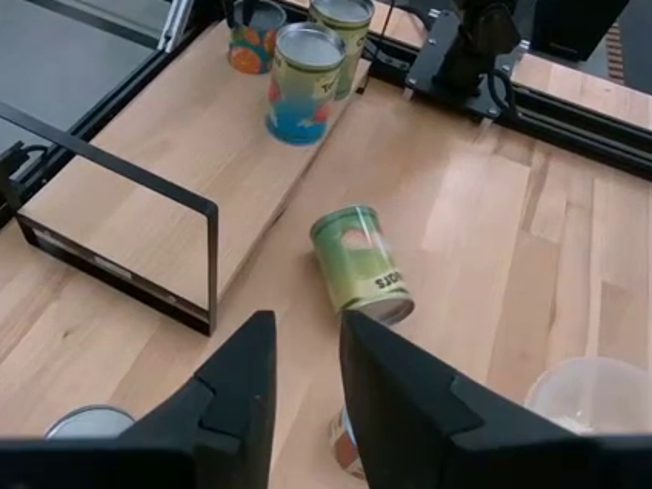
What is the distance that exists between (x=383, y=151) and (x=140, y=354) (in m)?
0.366

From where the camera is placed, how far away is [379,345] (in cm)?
8.7

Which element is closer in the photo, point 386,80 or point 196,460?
point 196,460

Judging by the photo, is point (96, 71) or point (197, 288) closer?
point (197, 288)

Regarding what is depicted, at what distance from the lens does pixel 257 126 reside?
0.528m

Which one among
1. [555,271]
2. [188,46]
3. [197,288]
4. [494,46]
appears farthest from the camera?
[188,46]

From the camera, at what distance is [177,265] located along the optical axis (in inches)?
16.14

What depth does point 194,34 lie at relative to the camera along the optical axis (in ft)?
2.160

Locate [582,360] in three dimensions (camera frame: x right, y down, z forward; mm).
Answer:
(212, 98, 443)

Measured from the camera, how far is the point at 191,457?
0.032m

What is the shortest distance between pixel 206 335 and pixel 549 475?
40.5 cm

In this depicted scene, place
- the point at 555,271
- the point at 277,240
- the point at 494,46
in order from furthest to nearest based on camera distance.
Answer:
the point at 494,46 > the point at 555,271 > the point at 277,240

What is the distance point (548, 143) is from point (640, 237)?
157 mm

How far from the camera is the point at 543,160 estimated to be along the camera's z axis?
65.8 centimetres

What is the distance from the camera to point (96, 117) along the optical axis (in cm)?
54.7

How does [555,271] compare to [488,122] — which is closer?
[555,271]

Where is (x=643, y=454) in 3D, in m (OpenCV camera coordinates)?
(0.022, 0.015, 0.037)

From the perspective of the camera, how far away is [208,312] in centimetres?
39.5

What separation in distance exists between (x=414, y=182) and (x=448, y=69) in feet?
0.583

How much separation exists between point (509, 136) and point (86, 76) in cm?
160.0

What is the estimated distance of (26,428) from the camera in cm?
35.1

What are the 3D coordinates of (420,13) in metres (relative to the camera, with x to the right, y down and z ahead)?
(0.142, -0.355, 0.792)

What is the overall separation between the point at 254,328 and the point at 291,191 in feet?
1.347
